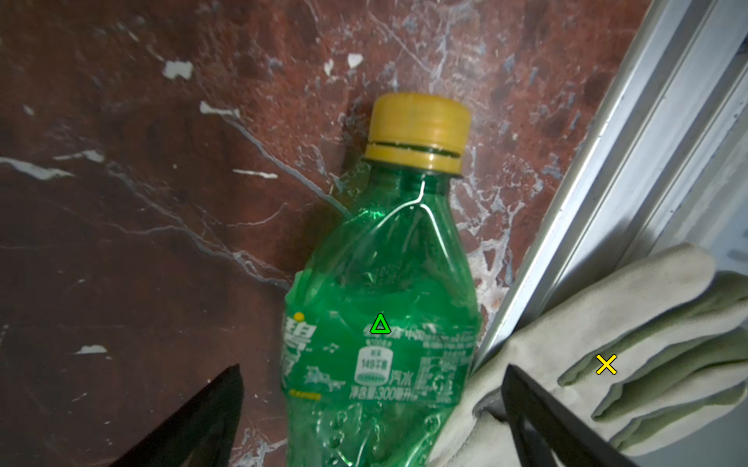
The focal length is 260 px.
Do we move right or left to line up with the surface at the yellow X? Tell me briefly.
The surface at the yellow X? right.

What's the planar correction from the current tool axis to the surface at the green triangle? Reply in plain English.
Needs 0.3 centimeters to the right and 2.8 centimeters up to point at the surface at the green triangle.

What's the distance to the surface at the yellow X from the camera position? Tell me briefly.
Somewhere near 13.4 centimeters.

